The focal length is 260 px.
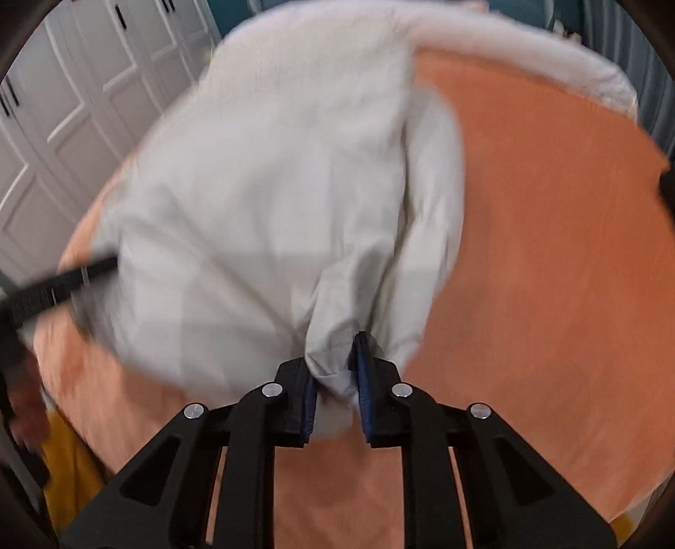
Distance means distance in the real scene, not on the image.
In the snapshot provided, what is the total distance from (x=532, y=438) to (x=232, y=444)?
0.177m

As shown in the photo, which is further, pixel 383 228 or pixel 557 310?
pixel 557 310

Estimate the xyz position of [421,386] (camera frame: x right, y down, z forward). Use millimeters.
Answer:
(51, 69, 144)

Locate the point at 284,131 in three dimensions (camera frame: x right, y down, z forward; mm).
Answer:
(-31, -81, 129)

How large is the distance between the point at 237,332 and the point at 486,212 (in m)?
0.215

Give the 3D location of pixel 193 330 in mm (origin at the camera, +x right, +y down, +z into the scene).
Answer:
(-72, 27, 112)

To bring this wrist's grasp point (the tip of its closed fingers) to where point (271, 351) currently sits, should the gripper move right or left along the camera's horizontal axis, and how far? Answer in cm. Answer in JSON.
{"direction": "left", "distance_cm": 3.2}

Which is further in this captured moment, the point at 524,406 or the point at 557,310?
the point at 557,310

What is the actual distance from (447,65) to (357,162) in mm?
523

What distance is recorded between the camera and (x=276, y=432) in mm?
64

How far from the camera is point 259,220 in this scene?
120 mm

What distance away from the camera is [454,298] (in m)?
0.169

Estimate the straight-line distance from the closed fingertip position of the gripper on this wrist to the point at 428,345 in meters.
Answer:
0.064

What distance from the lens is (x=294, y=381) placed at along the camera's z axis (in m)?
0.085

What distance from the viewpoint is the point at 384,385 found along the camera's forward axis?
0.080 meters

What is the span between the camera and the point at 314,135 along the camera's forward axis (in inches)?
4.91

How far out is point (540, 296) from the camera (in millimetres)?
155

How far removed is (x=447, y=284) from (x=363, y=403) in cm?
12.5

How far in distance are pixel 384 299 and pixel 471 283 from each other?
99mm

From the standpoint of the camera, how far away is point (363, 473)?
0.123 m

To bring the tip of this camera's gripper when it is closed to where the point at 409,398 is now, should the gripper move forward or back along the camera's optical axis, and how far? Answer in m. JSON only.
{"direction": "back", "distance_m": 0.058}

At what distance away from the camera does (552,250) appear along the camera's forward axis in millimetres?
170

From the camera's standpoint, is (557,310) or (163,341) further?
(557,310)

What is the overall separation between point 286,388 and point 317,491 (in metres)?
0.103

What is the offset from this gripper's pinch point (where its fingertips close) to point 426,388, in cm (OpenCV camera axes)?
(5.3, 3.3, 1.3)
